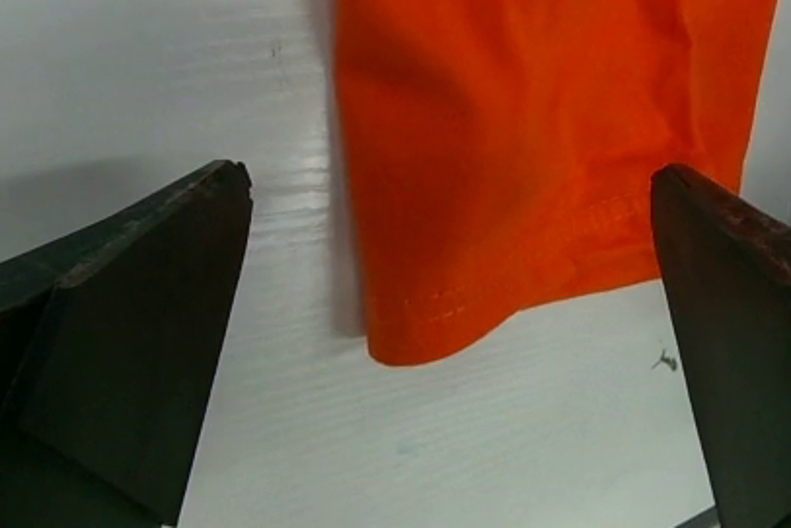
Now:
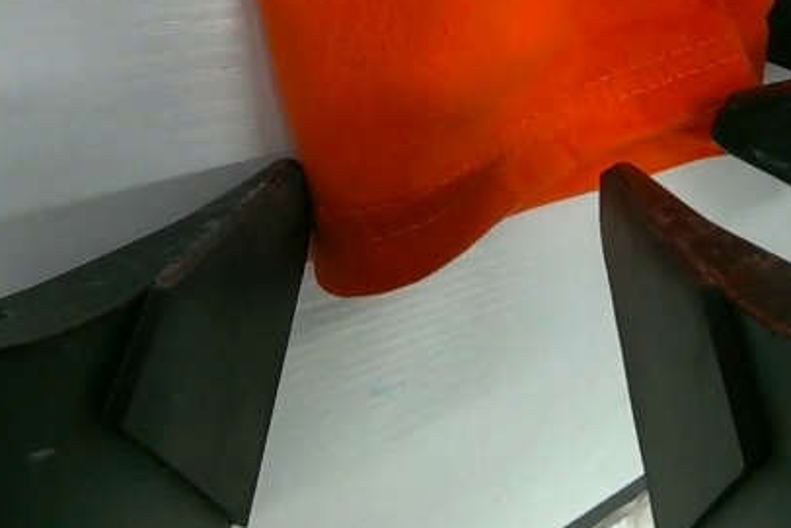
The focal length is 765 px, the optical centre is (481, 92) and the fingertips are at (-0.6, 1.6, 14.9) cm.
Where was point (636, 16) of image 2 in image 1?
[629, 155]
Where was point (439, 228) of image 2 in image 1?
[466, 316]
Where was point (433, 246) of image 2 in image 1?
[460, 330]
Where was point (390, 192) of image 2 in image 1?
[430, 285]
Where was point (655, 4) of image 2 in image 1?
[645, 146]
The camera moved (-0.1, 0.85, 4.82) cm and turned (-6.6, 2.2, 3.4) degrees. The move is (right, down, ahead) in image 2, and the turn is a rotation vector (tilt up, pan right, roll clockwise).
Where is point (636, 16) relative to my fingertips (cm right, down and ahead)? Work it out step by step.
Match in image 1: (629, 155)
Lens distortion: small
With the camera's turn undone = (629, 155) rotated by (6.6, -2.2, -3.4) degrees = (599, 59)
Disparity in y = 59 − 16 = 43 px
Pixels from centre = 59 − 92 = -33 px
Depth = (focal length × move down − pixels from centre × move ahead) / disparity = (765 × 0.85 − (-33) × 4.82) / 43 = (650.25 − (-159.06)) / 43 = 809.31 / 43 = 18.8 cm
Right of the camera = (x − centre x) × depth / focal length = (636 − 481) × 18.8 / 765 = 3.8 cm
Down from the camera = (y − centre y) × depth / focal length = (16 − 92) × 18.8 / 765 = -1.9 cm
Offset = (right, down, depth) − fingertips = (3.8, -1.9, 18.8) − (-0.6, 1.6, 14.9) = (4.4, -3.5, 3.9) cm
Between the fingers? no
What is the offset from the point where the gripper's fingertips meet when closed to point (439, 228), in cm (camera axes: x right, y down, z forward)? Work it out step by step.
Match in image 1: (466, 316)
Lens distortion: small
With the camera's turn undone = (466, 316) rotated by (6.6, -2.2, -3.4) degrees = (448, 225)
Disparity in x = 448 − 439 = 9 px, too small to triangulate
Estimated depth ≈ 15.3 cm
Right of the camera = (x − centre x) × depth / focal length = (439 − 481) × 15.3 / 765 = -0.8 cm
Down from the camera = (y − centre y) × depth / focal length = (228 − 92) × 15.3 / 765 = 2.7 cm
Offset = (right, down, depth) − fingertips = (-0.8, 2.7, 15.3) − (-0.6, 1.6, 14.9) = (-0.2, 1.1, 0.4) cm
Between the fingers? yes
